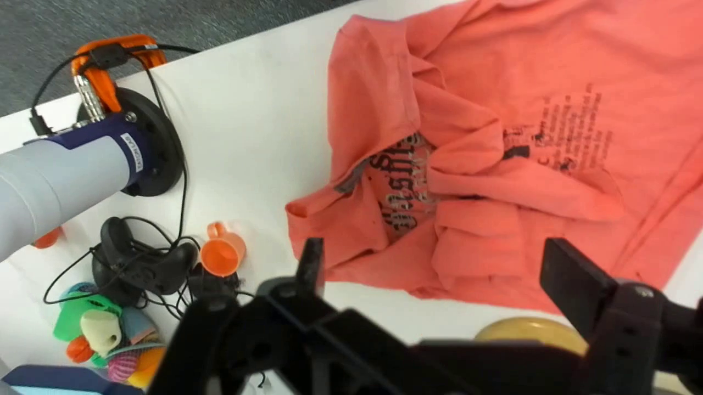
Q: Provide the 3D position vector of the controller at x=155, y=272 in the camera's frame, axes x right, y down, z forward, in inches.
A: (-12.2, 4.5, 24.9)
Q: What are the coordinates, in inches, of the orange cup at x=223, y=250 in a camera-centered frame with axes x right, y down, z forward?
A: (-7.6, 3.0, 23.6)
